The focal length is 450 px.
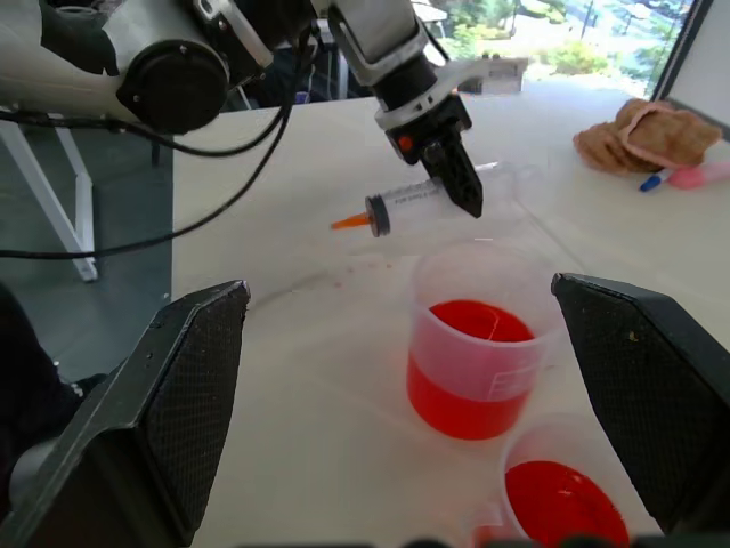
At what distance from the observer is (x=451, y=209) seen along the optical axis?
0.376m

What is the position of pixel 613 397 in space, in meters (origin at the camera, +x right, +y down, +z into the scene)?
(0.045, 0.022, 0.080)

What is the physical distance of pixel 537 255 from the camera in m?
0.459

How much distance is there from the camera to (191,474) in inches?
2.63

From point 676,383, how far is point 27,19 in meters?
0.329

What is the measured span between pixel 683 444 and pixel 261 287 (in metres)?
0.382

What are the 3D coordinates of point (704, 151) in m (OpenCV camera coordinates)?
(0.446, -0.159, 0.581)

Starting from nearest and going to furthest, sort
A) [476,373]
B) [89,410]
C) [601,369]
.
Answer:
1. [89,410]
2. [601,369]
3. [476,373]

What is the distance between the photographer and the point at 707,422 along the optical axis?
60mm

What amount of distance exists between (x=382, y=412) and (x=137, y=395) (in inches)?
10.92

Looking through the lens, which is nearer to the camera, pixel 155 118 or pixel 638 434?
pixel 638 434

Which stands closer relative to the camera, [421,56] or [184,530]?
[184,530]

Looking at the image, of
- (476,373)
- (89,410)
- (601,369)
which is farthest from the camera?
(476,373)

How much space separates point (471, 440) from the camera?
0.302 metres

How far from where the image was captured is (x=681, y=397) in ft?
0.209

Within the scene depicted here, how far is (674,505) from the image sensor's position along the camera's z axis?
65 mm

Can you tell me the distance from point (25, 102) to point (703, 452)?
0.346 meters

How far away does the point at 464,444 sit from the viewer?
0.300 m

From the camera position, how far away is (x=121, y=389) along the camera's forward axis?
0.062 m

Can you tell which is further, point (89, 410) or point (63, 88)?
point (63, 88)

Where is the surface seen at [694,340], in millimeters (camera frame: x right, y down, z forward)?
(50, 10, 67)

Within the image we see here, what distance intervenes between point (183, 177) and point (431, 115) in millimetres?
341

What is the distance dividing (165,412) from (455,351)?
21.4 cm
